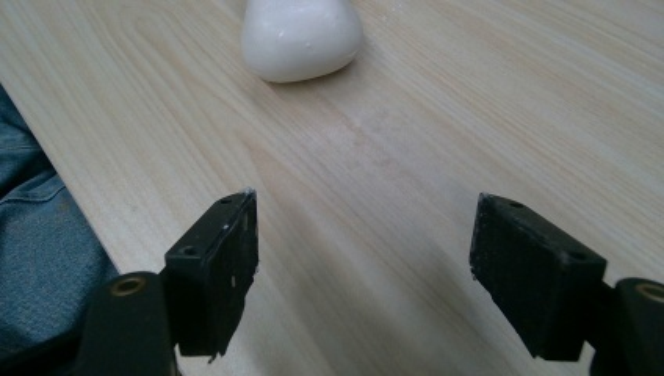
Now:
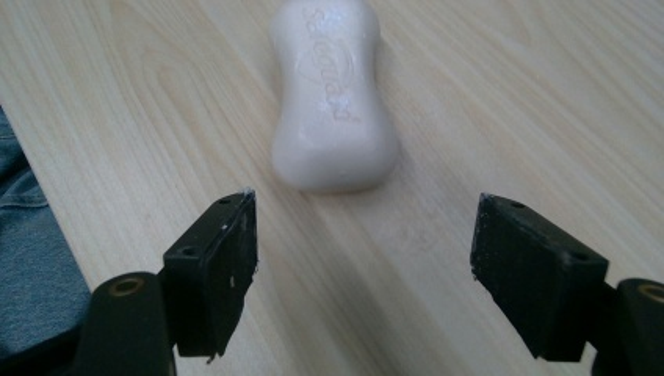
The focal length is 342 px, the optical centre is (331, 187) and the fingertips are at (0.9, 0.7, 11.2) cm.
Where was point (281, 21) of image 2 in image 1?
out of view
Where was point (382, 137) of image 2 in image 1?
[342, 6]
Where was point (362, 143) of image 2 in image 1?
[322, 14]
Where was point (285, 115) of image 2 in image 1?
[249, 9]
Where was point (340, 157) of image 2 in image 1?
[303, 31]
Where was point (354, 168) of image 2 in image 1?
[319, 40]
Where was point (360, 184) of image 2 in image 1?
[329, 60]
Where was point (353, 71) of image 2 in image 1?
out of view
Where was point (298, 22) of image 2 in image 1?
out of view
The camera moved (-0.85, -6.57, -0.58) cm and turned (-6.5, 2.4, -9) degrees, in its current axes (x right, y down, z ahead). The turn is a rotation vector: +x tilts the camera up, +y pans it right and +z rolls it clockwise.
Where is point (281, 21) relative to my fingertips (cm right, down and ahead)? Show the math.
Match in image 1: out of view, so can't triangulate
Depth by eye: about 15.0 cm
Right of the camera = (x - centre x) * depth / focal length = (281 - 331) * 15.0 / 342 = -2.2 cm
Down from the camera = (y - centre y) * depth / focal length = (21 - 187) * 15.0 / 342 = -7.3 cm
Offset = (right, down, depth) - fingertips = (-2.2, -7.3, 15.0) - (0.9, 0.7, 11.2) = (-3.1, -8.0, 3.8) cm
Between the fingers? no
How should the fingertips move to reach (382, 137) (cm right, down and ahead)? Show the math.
Match in image 1: (342, 6)
Lens distortion: small
Corrected for the turn = (342, 6) rotated by (6.5, -2.4, 9) degrees = (361, -43)
Parallax in y = -43 - 137 = -180 px
Pixels from centre = -43 - 187 = -230 px
Depth = (focal length * move down - pixels from centre * move ahead) / parallax = (342 * (-6.57) - (-230) * (-0.58)) / (-180) = (-2246.94 - 133.4) / (-180) = -2380.34 / (-180) = 13.2 cm
Right of the camera = (x - centre x) * depth / focal length = (382 - 331) * 13.2 / 342 = 2.0 cm
Down from the camera = (y - centre y) * depth / focal length = (137 - 187) * 13.2 / 342 = -1.9 cm
Offset = (right, down, depth) - fingertips = (2.0, -1.9, 13.2) - (0.9, 0.7, 11.2) = (1.1, -2.6, 2.0) cm
Between the fingers? no
